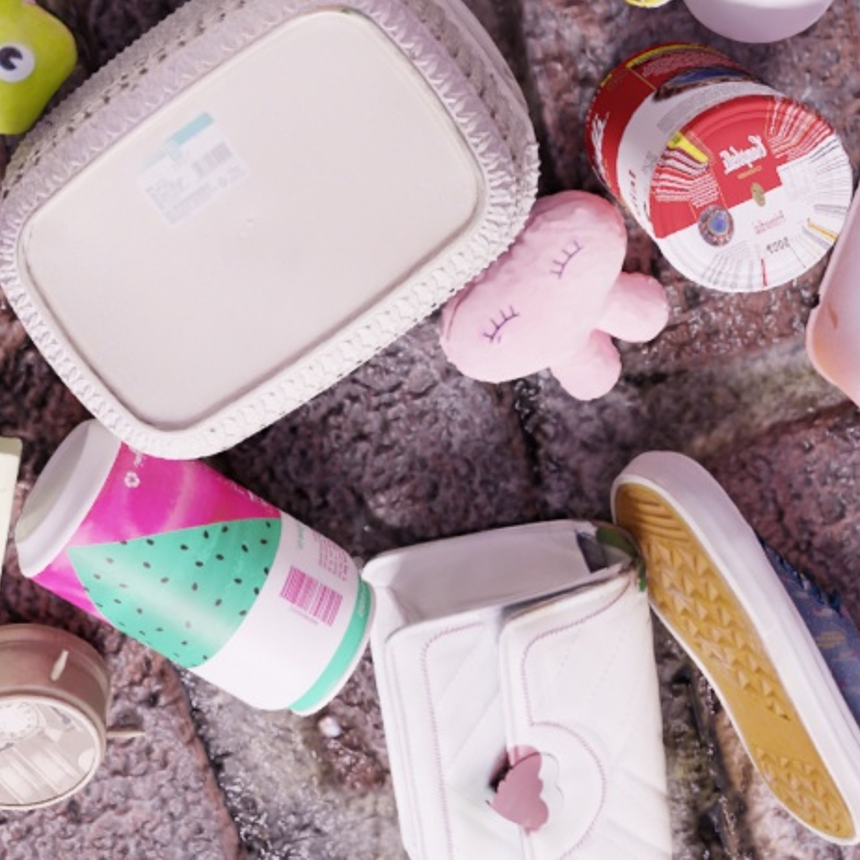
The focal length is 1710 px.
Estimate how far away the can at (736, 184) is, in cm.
77.1
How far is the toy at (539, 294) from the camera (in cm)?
82.6
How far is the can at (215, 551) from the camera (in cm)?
83.0
